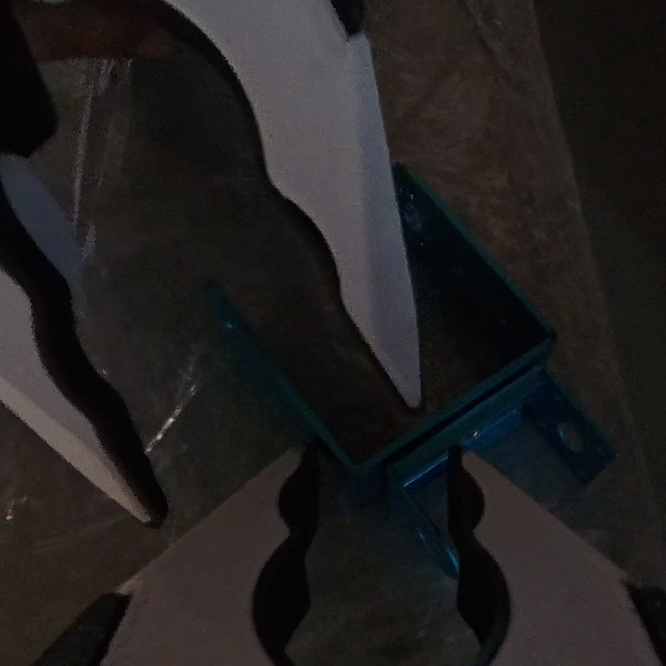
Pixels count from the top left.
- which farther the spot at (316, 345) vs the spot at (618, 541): spot at (316, 345)
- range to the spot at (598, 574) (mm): 88
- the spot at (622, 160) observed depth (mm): 204
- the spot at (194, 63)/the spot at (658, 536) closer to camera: spot at (658, 536)
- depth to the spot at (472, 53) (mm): 227
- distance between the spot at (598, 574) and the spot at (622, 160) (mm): 148
